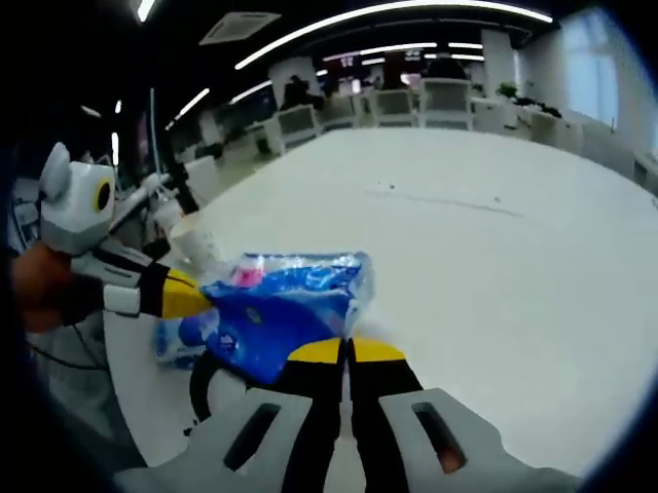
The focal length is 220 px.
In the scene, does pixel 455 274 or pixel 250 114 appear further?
pixel 250 114

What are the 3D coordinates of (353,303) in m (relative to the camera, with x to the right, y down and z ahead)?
(0.009, 0.038, 0.131)

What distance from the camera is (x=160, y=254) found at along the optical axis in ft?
1.287

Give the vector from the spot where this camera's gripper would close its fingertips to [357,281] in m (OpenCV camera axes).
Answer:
(0.002, -0.027, 0.021)

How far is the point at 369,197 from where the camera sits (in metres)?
0.383

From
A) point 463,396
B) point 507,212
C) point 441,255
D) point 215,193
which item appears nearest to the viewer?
point 463,396

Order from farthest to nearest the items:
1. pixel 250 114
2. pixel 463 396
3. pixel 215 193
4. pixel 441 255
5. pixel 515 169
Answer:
pixel 250 114
pixel 215 193
pixel 515 169
pixel 441 255
pixel 463 396

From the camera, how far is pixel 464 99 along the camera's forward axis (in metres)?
1.286

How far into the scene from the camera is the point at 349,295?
0.134 m

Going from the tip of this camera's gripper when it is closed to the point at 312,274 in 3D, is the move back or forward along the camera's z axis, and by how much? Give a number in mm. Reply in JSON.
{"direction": "forward", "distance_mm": 37}

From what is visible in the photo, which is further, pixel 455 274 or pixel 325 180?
pixel 325 180

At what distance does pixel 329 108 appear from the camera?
8.335ft

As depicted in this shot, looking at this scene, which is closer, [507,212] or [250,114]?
[507,212]

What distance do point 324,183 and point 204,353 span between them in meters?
0.407

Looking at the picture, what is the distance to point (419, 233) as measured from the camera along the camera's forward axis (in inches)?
11.03

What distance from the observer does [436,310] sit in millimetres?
188

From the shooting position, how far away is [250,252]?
0.330 meters

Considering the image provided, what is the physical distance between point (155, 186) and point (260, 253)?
9.13 inches

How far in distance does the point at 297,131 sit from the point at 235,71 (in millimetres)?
2780

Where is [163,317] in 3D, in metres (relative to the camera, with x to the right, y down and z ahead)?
(-0.131, 0.058, 0.118)

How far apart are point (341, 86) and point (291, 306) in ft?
12.282

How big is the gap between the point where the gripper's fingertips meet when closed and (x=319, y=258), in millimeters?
72

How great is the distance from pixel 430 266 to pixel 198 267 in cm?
34.5

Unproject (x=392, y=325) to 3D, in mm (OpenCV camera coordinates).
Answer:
(51, 78, 189)

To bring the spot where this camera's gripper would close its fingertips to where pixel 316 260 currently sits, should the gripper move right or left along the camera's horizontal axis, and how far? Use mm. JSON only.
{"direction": "left", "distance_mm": 29}

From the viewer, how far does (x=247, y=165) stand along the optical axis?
3.727 meters

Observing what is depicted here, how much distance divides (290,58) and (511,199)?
4.278m
